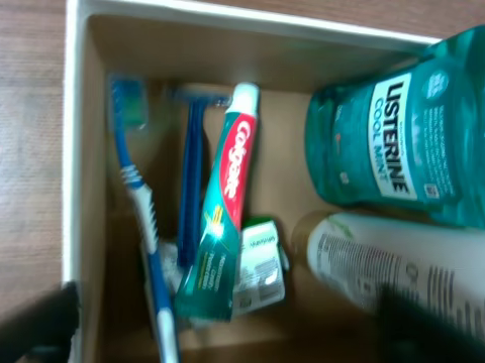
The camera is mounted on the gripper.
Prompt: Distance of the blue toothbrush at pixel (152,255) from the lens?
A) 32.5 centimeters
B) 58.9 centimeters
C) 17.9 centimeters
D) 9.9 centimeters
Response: C)

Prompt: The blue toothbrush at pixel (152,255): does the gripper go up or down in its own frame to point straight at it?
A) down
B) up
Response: A)

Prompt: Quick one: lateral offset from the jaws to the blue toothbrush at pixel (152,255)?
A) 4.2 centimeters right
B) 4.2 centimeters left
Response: B)

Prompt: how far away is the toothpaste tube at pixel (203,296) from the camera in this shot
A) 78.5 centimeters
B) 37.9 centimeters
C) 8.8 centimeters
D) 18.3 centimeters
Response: D)

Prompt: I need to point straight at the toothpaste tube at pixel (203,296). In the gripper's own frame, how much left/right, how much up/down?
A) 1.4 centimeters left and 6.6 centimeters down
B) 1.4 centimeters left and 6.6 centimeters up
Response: A)

